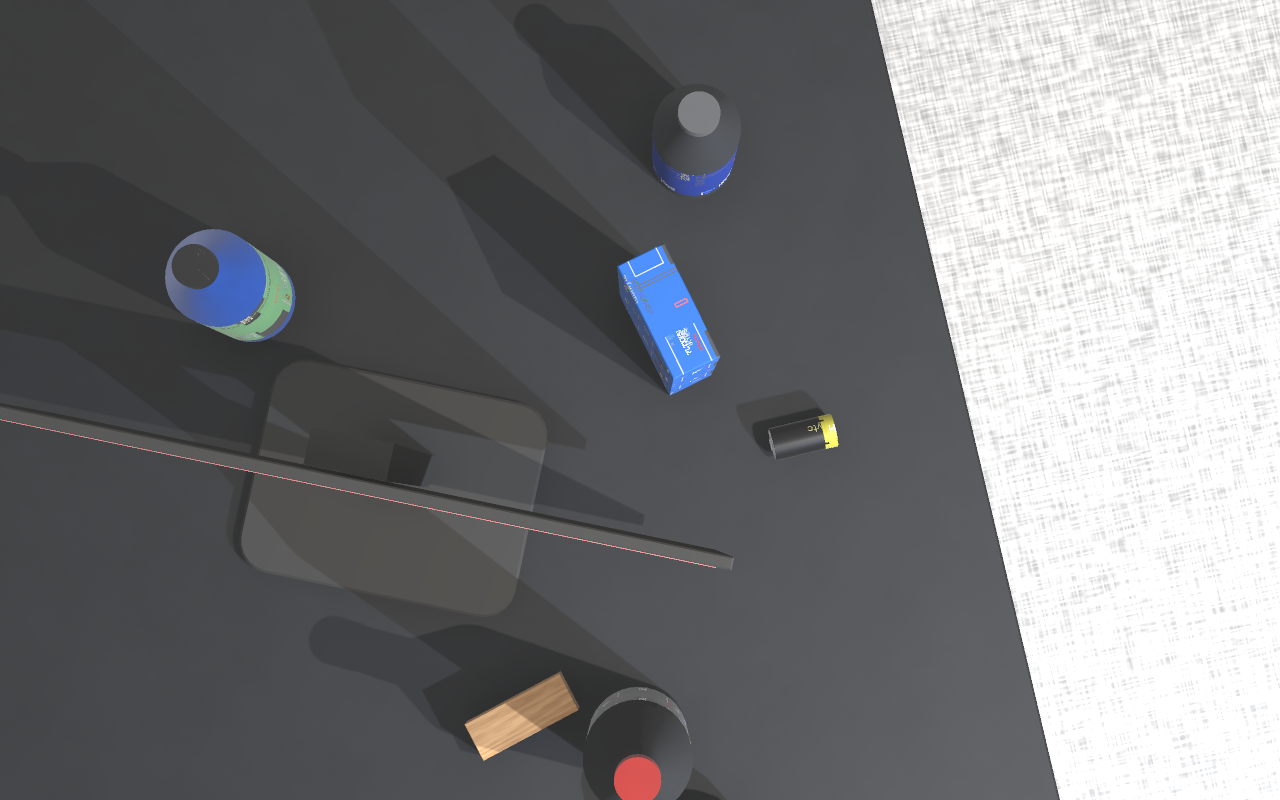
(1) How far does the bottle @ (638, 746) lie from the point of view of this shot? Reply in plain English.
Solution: Around 1.35 m.
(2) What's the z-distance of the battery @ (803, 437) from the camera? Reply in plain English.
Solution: Roughly 1.58 m.
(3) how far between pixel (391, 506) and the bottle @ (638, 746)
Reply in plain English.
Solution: Somewhere around 0.34 m.
